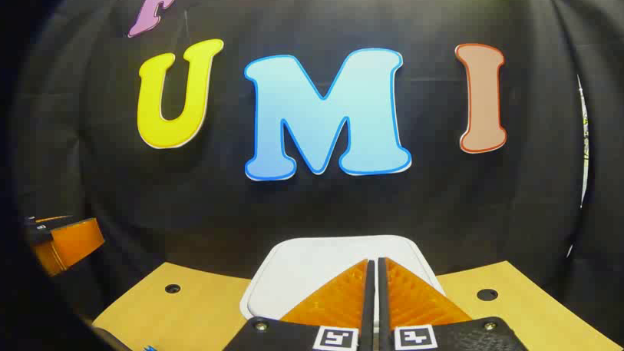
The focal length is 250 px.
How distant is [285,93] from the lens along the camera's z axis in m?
0.487

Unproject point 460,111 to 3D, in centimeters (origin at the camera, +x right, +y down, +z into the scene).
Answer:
(32.2, -15.9, 45.4)

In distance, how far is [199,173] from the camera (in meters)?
0.561

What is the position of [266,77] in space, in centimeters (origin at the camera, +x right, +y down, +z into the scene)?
(-10.8, -23.2, 48.9)

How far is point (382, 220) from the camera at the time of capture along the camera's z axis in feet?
1.723

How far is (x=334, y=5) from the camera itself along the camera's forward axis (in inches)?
18.05

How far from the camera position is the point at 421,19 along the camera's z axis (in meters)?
0.428

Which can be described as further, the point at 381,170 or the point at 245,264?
the point at 245,264

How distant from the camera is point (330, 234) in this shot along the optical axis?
1.794 feet

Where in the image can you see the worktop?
[189, 316]

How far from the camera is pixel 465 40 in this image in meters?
0.415

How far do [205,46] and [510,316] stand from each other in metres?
1.013

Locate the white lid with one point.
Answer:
(312, 263)

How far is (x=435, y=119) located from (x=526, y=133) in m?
0.271

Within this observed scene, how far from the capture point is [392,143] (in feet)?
1.524

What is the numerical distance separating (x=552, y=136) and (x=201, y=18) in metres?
1.019

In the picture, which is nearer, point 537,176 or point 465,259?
point 537,176

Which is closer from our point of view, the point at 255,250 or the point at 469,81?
the point at 469,81

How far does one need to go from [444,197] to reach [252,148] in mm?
452
